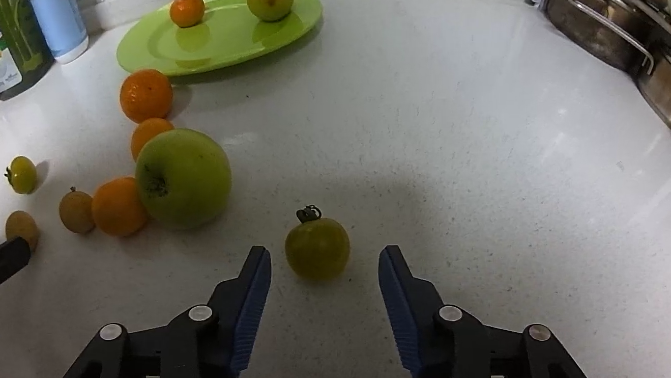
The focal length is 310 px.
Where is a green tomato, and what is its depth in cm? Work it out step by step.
Location: (318, 248)
Edges: (288, 233), (349, 259)
Span in pixels = √((349 − 288)² + (259 − 233)²) = 66 px
Physical span ≈ 2.8 cm
Depth = focal length × physical span / span in pixels = 310 × 2.8 / 66 = 13.2 cm
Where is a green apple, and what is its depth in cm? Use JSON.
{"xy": [184, 178], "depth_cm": 12.9}
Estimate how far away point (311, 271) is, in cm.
12.9
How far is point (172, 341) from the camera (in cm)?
6.2
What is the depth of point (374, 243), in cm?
15.4
